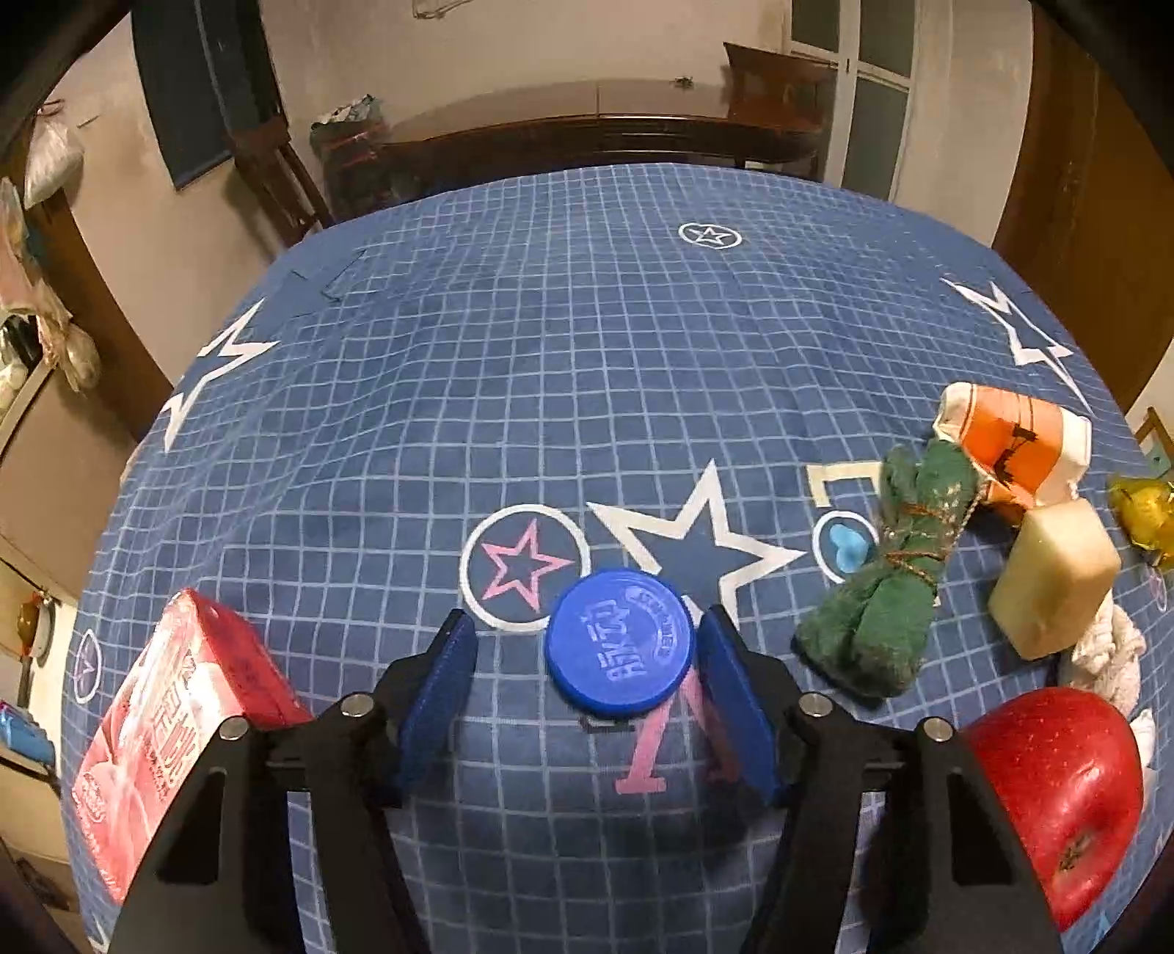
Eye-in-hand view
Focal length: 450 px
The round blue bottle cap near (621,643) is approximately 4.0cm in width.
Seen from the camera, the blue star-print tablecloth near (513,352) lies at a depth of 20.0cm.
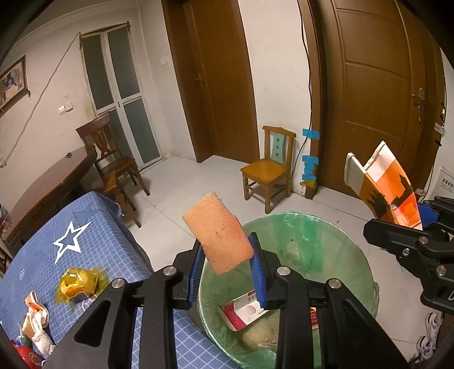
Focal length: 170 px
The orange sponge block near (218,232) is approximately 2.6cm in width.
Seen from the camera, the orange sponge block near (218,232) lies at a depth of 10.0cm.
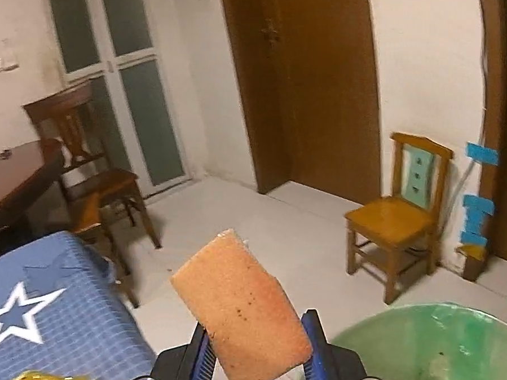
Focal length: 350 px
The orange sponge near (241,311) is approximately 2.6cm in width.
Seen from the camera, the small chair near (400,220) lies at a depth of 110.4cm.
